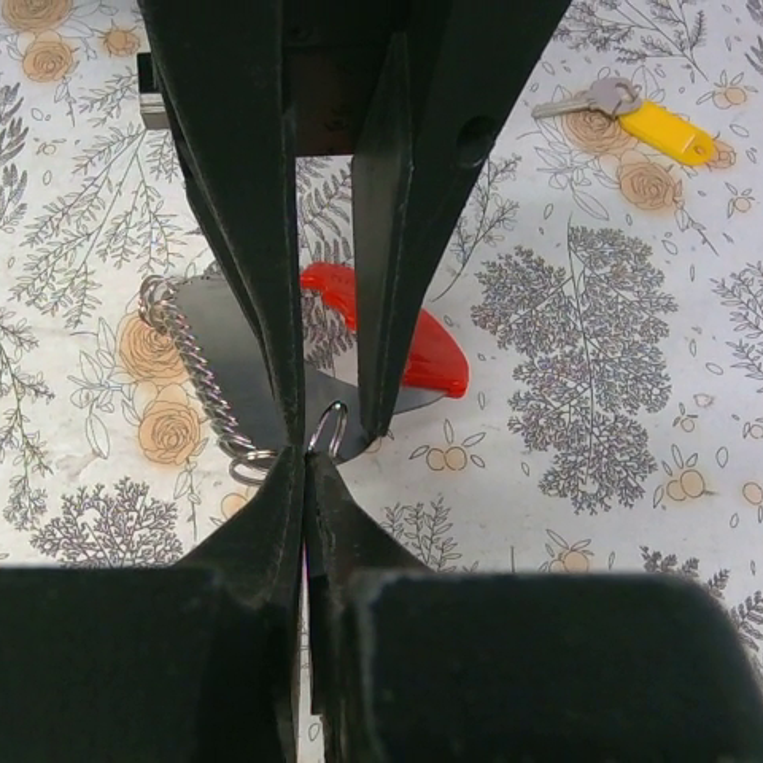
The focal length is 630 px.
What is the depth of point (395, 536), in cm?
24.4
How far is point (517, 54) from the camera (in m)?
0.099
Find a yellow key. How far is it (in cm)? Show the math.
Location: (650, 123)
Opposite edges: (632, 113), (712, 158)
Span in the image = sqrt((712 - 632)^2 + (158 - 113)^2) = 92 px
Actual span: about 4.3 cm
Depth = focal length * actual span / span in the image = 630 * 4.3 / 92 = 29.4 cm
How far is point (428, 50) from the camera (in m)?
0.099
